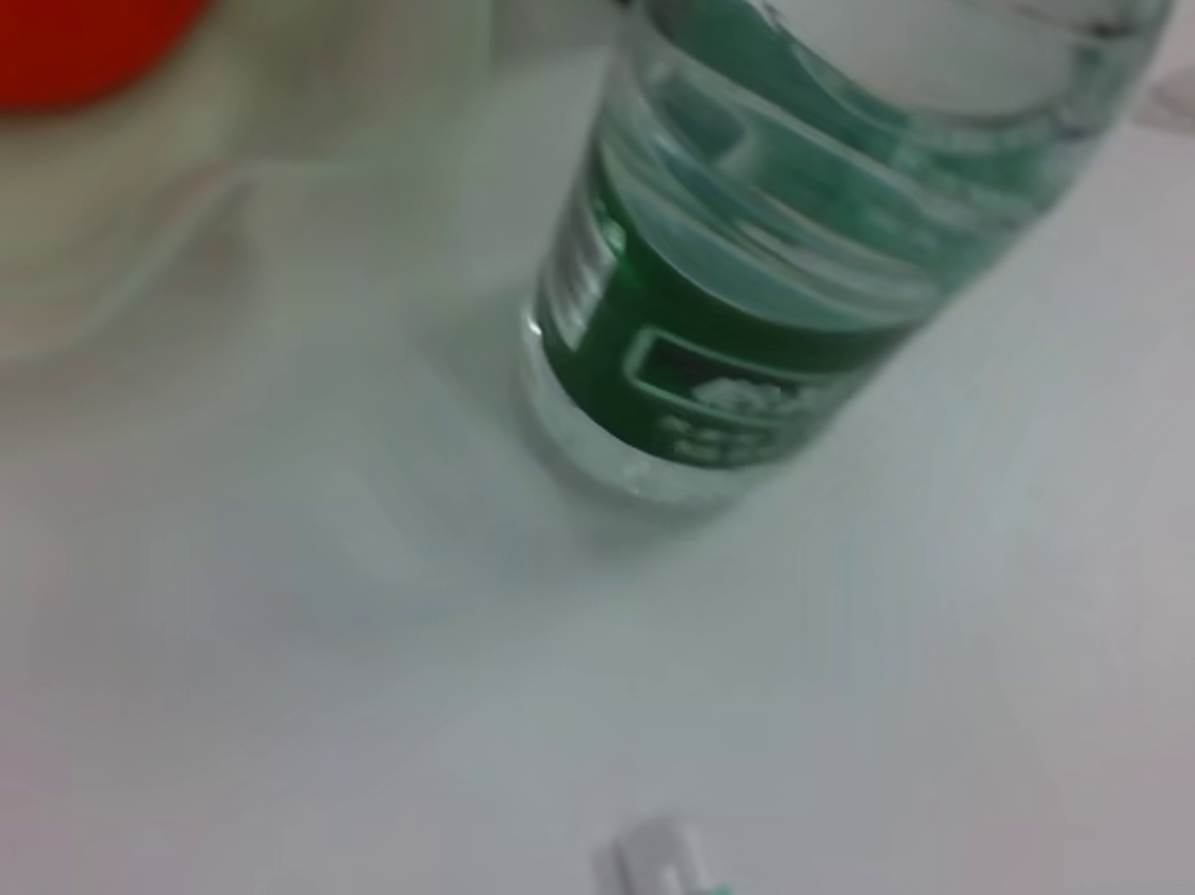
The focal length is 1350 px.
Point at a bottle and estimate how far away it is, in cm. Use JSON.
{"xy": [785, 229], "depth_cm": 16.5}
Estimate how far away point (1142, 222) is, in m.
0.295
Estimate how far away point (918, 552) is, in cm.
25.7
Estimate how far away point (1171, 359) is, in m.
0.281
